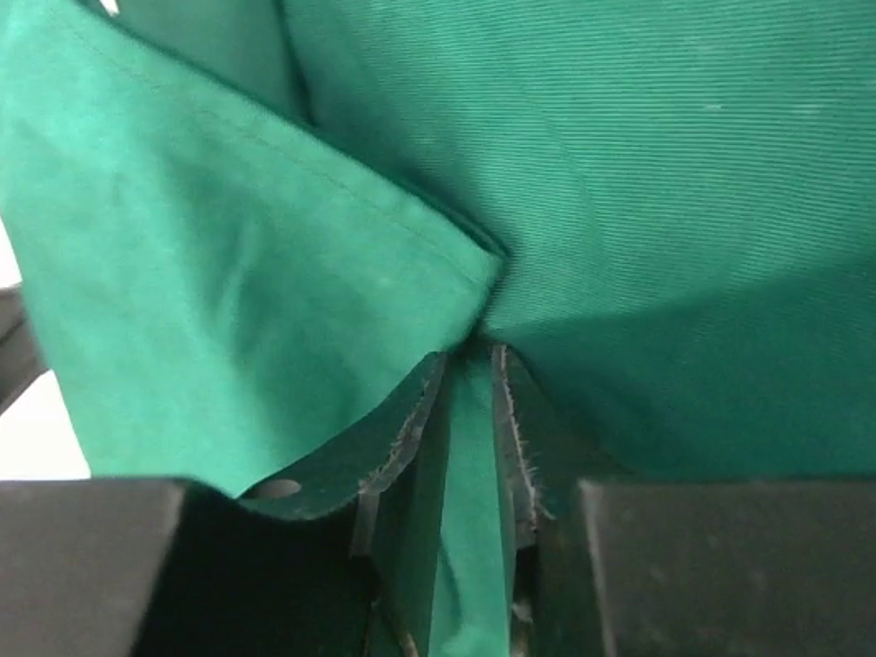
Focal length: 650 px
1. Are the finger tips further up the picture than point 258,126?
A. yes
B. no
B. no
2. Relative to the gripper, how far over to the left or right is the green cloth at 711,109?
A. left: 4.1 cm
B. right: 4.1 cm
B. right: 4.1 cm
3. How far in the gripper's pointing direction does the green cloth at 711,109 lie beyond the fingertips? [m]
0.011 m
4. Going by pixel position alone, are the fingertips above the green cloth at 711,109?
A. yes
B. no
B. no
